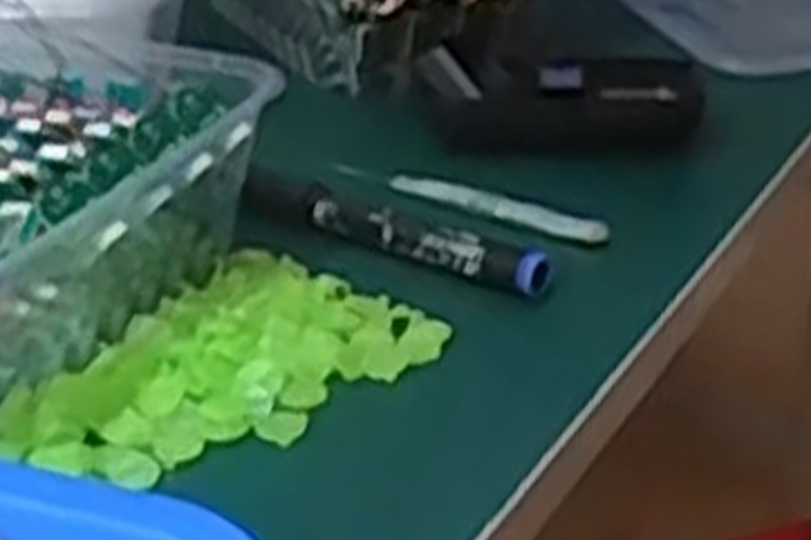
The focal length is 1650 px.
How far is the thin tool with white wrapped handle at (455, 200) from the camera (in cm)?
60.0
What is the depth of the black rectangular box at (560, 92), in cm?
64.7
